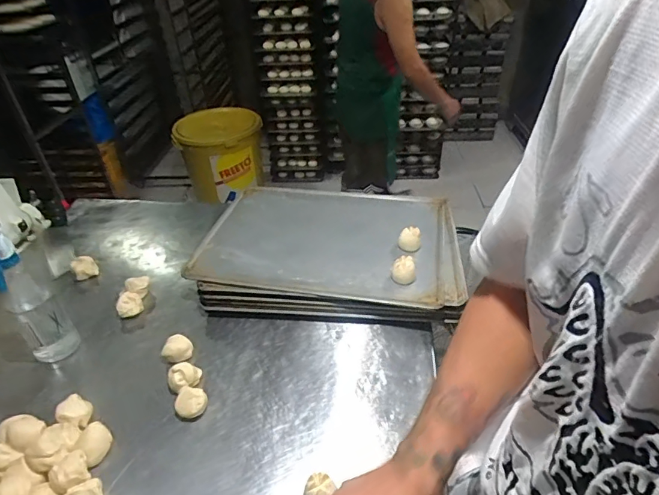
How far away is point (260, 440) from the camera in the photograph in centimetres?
59.7

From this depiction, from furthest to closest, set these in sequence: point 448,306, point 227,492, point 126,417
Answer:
1. point 448,306
2. point 126,417
3. point 227,492

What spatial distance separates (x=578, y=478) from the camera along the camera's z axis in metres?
0.269

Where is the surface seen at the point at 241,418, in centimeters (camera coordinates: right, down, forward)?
(-12.5, 24.2, 62.5)

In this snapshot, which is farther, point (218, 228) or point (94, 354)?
point (218, 228)

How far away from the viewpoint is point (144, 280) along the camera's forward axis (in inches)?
32.39

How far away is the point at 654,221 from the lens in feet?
0.717

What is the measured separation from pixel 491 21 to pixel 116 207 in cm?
227.6

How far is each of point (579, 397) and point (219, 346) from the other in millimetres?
575

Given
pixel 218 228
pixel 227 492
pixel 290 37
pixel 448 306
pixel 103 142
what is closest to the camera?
pixel 227 492

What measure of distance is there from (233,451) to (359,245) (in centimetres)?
42.6

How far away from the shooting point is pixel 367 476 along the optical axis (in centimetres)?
42.6

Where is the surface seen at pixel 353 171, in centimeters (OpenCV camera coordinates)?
(11.0, -34.4, 199.7)

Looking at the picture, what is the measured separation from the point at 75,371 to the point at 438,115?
2.267 m

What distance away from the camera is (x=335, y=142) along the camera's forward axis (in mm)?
2602

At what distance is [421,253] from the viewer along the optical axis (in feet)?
2.715

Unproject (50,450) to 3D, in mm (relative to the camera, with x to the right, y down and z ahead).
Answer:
(-345, 251, 546)

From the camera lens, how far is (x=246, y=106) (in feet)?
7.780

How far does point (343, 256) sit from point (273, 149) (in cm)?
195.5

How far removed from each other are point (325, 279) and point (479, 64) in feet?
7.601

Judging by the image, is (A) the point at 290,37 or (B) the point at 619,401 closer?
(B) the point at 619,401

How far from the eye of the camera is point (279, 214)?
918mm

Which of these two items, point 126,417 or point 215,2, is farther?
point 215,2
